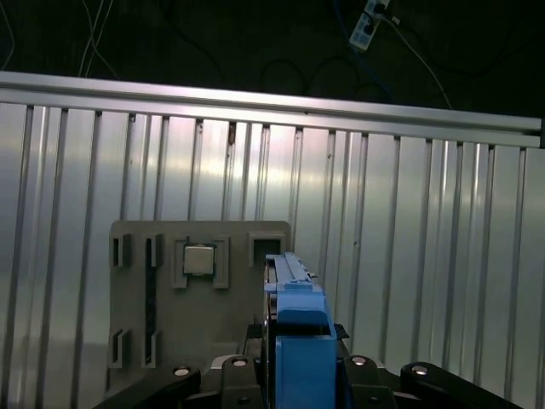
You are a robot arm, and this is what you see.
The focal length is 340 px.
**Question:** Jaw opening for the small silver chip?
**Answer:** Best guess: 3.3 cm.

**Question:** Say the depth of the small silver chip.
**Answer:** Somewhere near 37.7 cm.

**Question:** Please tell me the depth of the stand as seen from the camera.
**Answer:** About 36.7 cm.

